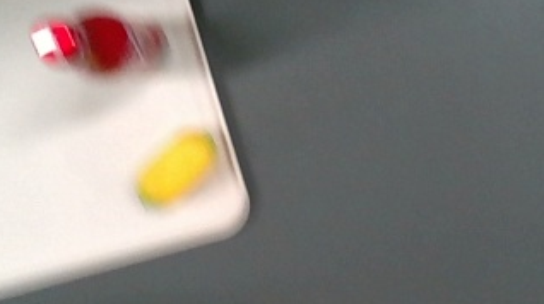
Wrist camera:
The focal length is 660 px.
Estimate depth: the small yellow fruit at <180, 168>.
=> The camera is 57.4 centimeters from the small yellow fruit at <180, 168>.
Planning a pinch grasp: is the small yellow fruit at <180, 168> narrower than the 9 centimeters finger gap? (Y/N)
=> Y.
